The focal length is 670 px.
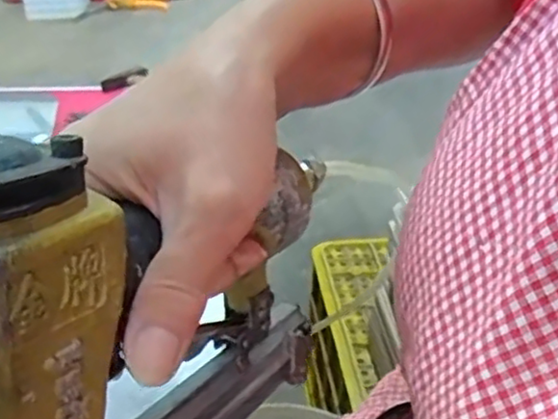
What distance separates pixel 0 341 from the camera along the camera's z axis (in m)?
0.141

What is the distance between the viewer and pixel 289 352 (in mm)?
345

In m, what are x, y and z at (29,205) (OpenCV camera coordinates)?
(-0.058, -0.001, 0.149)

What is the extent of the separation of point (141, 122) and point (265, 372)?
0.517 ft

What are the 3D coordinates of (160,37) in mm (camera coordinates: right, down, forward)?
(-211, -298, 1180)

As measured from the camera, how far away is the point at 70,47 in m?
1.162

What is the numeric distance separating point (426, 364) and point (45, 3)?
4.099 feet

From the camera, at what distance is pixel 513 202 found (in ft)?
0.639

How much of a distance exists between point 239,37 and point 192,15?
1.072 meters

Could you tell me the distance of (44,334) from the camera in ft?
0.506

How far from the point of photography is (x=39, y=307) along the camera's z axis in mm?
151

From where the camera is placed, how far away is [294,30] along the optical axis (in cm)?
25.5

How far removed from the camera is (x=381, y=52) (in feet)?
0.995

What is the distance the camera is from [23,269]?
5.68 inches

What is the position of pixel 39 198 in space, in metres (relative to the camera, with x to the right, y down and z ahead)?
(-0.056, -0.003, 0.152)
